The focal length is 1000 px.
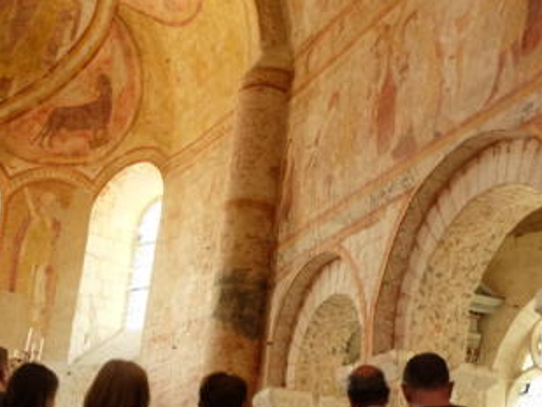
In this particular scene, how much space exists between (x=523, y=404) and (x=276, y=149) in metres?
4.60

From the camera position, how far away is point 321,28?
12.6 metres

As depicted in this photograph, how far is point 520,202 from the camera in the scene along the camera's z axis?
342 inches

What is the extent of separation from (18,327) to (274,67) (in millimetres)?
6073

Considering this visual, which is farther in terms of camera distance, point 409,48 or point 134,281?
point 134,281

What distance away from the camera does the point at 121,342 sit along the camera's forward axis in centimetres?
1626

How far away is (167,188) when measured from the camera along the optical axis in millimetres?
16386

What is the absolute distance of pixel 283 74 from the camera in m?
13.2

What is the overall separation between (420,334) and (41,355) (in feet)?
25.9

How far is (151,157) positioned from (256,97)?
13.5ft

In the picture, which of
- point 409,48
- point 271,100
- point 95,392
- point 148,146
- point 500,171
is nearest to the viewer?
point 95,392

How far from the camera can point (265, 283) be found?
12349 millimetres

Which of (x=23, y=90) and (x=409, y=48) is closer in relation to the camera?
(x=409, y=48)

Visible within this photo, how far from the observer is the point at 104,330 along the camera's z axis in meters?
16.5

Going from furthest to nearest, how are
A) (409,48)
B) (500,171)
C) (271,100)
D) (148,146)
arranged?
(148,146), (271,100), (409,48), (500,171)

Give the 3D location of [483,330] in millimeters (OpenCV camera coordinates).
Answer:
(2856, 1718, 13279)

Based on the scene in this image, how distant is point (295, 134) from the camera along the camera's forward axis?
41.9ft

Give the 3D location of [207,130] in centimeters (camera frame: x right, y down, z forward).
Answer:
(-95, -112, 1538)

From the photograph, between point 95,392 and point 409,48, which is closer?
point 95,392

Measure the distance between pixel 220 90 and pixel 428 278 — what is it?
698cm

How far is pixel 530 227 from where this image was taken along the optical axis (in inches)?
520

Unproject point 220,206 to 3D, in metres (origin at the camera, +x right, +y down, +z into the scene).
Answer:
(-0.71, 0.03, 14.34)

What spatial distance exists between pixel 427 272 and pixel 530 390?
4.40 meters
